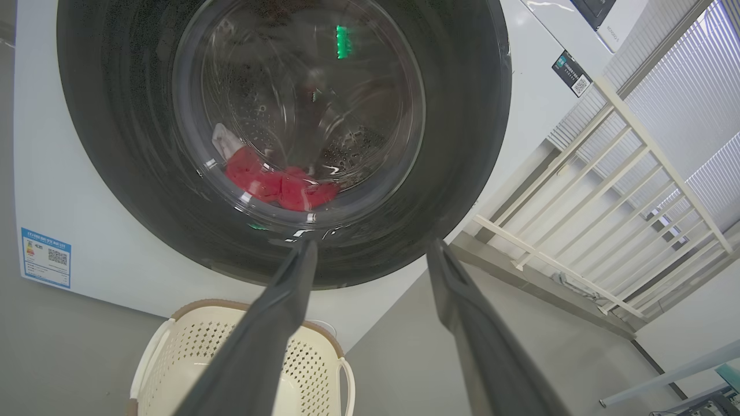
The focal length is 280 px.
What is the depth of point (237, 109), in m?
0.380
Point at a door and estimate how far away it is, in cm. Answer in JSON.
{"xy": [462, 144], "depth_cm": 33.0}
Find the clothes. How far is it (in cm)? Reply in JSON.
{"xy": [271, 185], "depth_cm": 41.3}
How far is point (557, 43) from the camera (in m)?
0.315
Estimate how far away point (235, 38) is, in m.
0.317
